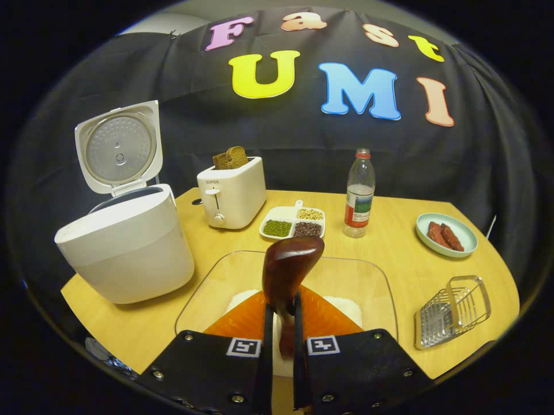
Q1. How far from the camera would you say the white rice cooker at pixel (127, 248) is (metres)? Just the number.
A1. 0.190

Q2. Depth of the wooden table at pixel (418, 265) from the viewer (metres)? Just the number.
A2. 0.292

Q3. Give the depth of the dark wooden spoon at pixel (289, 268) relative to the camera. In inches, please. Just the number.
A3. 3.4

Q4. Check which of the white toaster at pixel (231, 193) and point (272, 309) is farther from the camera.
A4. white toaster at pixel (231, 193)

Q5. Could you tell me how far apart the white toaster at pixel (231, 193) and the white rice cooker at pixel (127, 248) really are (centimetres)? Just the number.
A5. 26.7

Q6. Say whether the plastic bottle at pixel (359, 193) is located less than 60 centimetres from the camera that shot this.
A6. Yes

